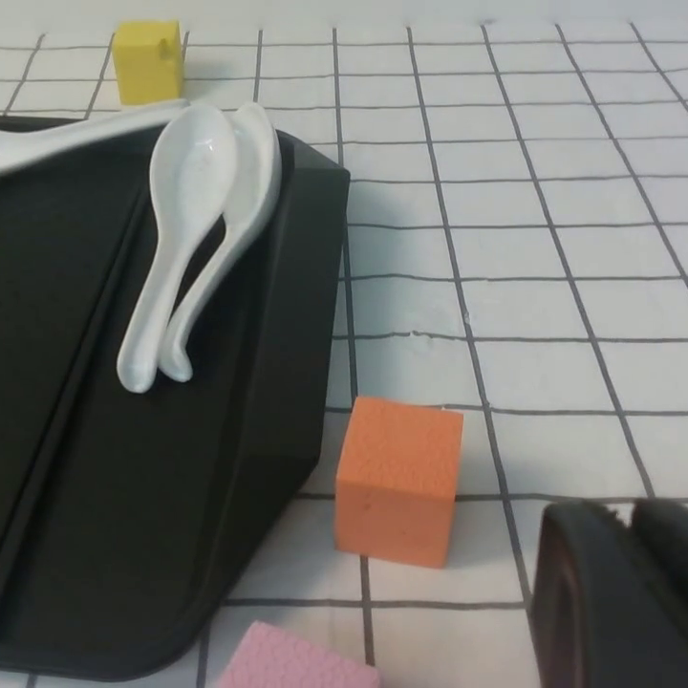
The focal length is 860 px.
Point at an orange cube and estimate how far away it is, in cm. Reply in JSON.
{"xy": [398, 478], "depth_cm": 21.9}
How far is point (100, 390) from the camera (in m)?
0.288
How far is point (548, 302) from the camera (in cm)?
31.4
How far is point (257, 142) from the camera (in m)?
0.348
